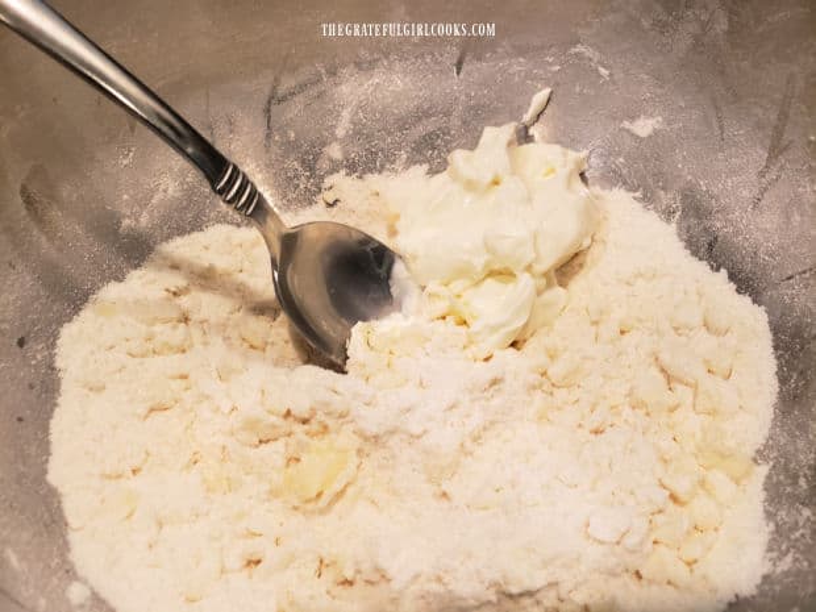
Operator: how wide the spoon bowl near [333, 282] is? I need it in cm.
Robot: It's about 4.6 cm across.
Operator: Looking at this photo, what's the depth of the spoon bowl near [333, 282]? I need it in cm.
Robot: 32.6 cm.
